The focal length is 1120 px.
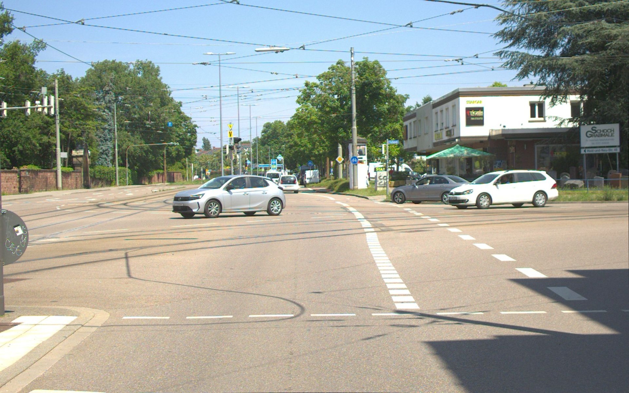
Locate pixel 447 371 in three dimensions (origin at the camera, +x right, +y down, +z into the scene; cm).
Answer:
(106, 140, 882)

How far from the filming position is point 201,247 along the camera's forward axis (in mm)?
22773

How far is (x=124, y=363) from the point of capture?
364 inches

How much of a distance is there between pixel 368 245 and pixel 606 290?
9111 mm

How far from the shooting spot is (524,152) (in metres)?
74.2

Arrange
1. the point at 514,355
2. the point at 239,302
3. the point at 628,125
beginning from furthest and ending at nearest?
1. the point at 628,125
2. the point at 239,302
3. the point at 514,355

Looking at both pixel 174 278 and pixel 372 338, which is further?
pixel 174 278

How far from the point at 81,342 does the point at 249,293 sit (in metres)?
4.18

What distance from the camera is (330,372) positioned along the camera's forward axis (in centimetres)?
888

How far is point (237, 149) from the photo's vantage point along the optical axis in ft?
216

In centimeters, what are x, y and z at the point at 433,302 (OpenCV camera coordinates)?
(142, 127, 1309)

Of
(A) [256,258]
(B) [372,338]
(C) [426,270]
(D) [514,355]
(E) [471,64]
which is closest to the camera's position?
(D) [514,355]

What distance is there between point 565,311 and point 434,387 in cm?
445

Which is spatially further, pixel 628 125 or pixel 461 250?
pixel 628 125

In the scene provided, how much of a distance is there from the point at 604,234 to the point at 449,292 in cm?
1231

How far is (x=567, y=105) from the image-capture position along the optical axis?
7660 centimetres

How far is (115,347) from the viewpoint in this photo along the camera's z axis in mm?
9993

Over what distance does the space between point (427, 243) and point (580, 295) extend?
32.8 ft

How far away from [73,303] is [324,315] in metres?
3.27

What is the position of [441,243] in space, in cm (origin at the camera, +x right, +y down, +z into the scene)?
(270, 105, 2342)

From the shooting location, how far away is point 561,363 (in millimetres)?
9068

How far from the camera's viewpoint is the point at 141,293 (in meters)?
14.4
